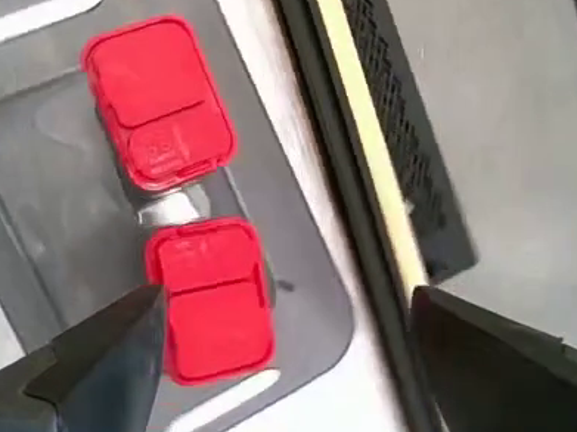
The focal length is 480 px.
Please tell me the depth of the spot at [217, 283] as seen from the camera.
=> The camera is 19.4 centimeters from the spot at [217, 283].
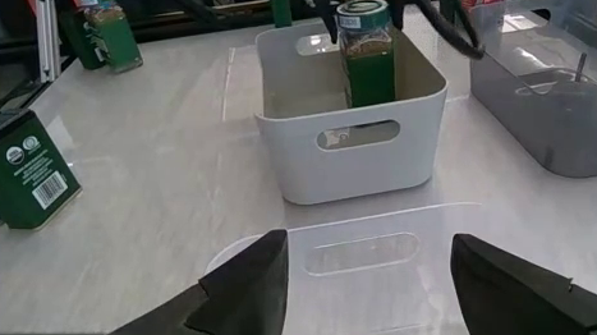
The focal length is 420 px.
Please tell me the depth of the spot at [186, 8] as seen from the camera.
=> The camera is 71.8 centimeters from the spot at [186, 8].
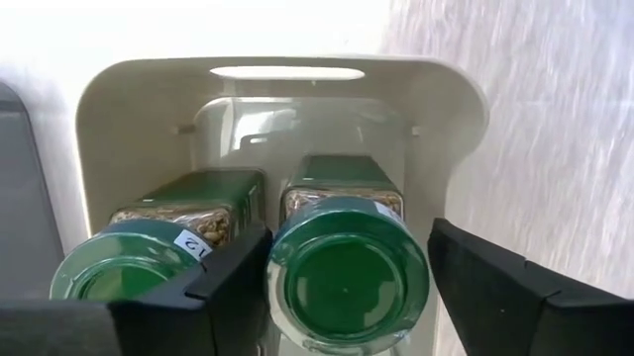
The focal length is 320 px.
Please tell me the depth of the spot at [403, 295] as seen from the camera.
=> The camera is 8.0 centimeters from the spot at [403, 295].
